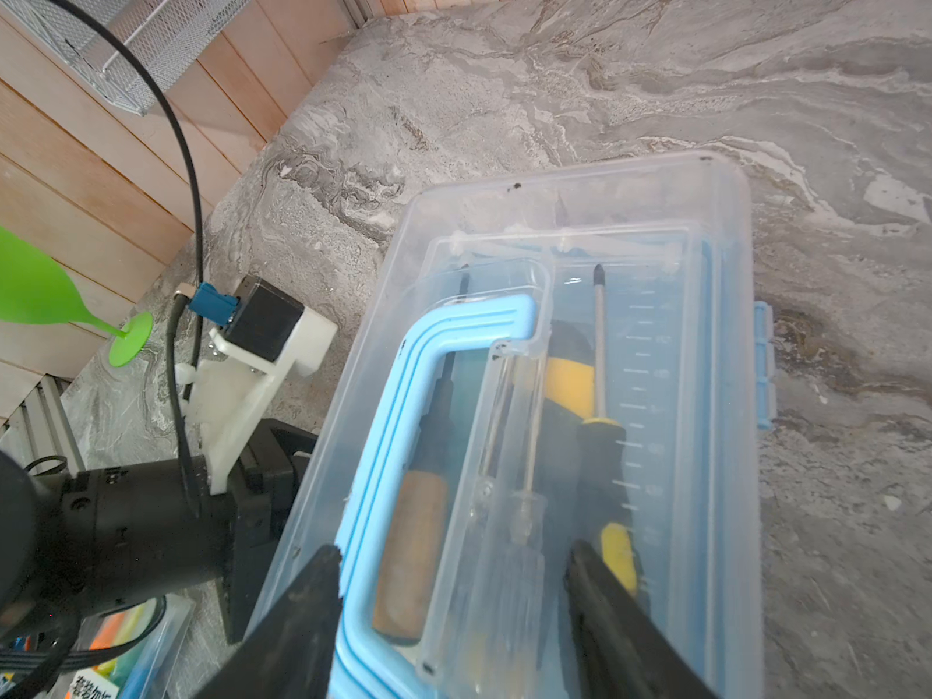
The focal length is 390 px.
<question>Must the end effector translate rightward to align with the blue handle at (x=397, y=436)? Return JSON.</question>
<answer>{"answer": false}</answer>
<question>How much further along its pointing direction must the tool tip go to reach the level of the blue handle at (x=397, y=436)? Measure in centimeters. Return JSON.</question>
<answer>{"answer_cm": 4.9}</answer>
